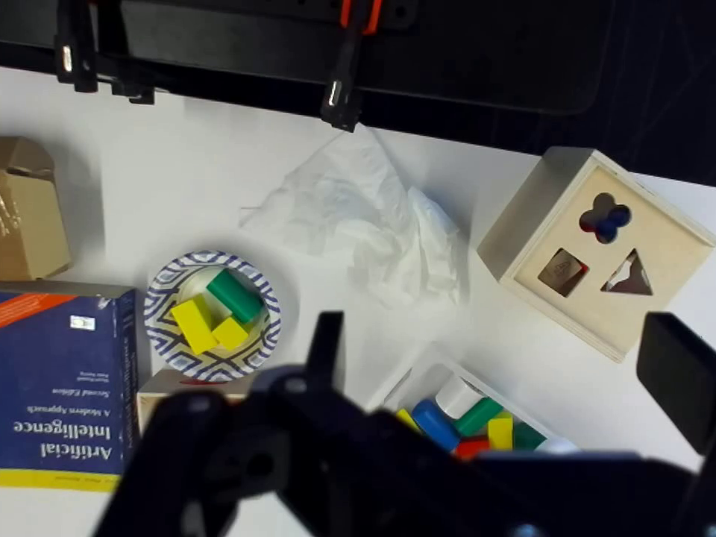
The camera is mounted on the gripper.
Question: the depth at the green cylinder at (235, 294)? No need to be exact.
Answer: Close to 0.61 m.

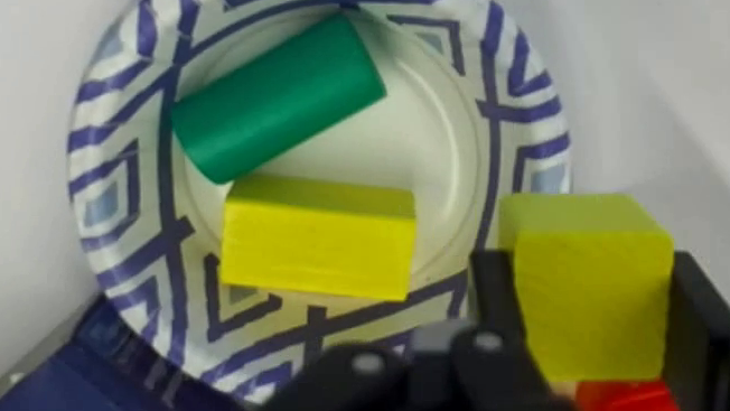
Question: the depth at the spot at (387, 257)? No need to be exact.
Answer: Close to 0.27 m.

